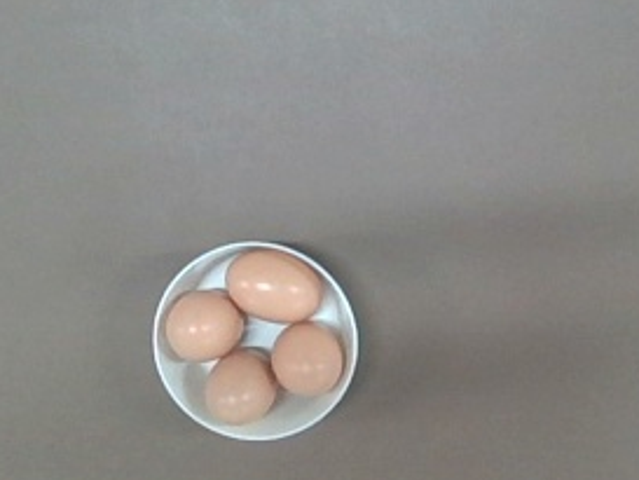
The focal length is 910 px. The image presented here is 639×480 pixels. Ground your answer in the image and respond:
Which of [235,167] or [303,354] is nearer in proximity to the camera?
[303,354]

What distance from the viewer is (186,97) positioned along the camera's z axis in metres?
0.55

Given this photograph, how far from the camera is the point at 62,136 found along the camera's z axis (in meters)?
0.56

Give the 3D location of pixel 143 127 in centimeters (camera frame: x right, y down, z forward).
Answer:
(-10.6, -6.8, 55.9)

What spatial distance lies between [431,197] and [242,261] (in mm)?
123

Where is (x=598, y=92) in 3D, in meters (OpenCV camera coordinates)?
(0.168, -0.089, 0.540)

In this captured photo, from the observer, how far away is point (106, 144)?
0.56m

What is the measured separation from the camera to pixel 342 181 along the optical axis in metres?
0.56

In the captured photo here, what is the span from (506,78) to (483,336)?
160 mm

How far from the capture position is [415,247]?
561 mm

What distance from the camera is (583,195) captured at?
1.805ft

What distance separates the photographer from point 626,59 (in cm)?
53.5

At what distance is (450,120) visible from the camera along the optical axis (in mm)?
548

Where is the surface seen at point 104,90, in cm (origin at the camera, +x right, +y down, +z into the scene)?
(-13.0, -9.1, 55.6)

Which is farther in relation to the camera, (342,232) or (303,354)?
(342,232)

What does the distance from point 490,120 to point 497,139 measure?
0.040ft

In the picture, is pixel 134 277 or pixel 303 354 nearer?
pixel 303 354

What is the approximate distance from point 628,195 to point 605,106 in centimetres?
5.6

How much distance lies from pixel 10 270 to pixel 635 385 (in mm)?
403

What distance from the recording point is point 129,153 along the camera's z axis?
562mm

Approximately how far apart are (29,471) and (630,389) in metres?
0.40
